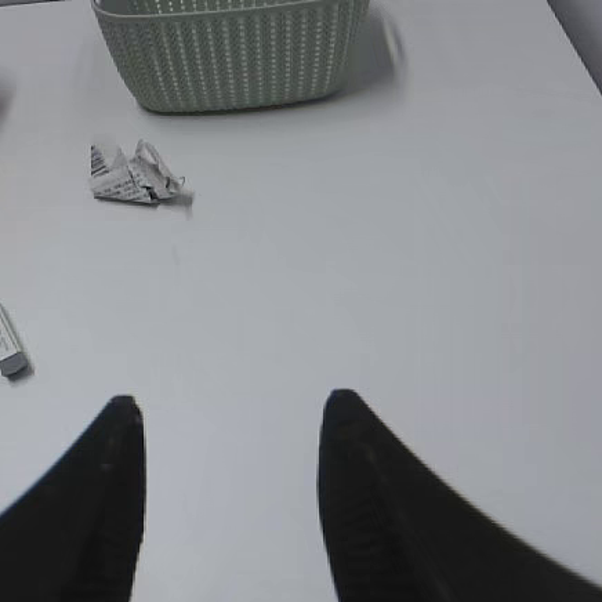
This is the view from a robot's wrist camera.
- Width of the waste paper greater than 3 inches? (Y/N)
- N
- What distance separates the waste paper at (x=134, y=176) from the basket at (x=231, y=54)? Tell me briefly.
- ~4.2 inches
